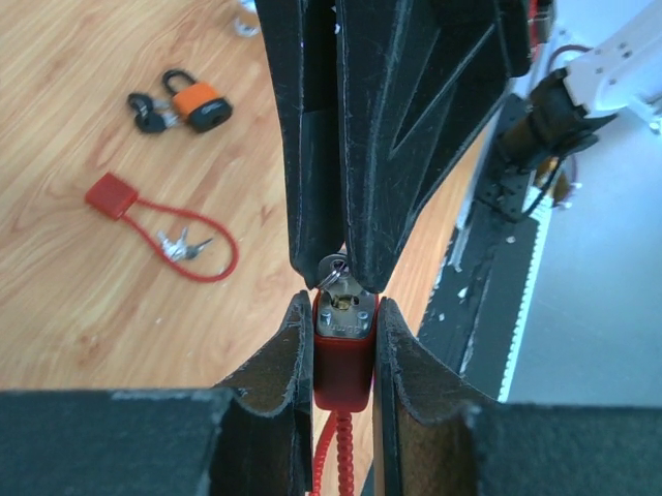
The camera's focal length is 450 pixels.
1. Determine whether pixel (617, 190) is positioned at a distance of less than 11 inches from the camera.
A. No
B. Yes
A
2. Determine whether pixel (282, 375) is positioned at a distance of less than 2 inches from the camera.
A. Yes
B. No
B
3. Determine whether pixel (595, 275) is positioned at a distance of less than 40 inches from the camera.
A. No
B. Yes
B
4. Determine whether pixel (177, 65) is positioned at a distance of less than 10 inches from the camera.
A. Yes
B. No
B
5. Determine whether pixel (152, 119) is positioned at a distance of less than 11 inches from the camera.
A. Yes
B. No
B
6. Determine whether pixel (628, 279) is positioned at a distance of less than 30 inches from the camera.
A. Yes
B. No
A
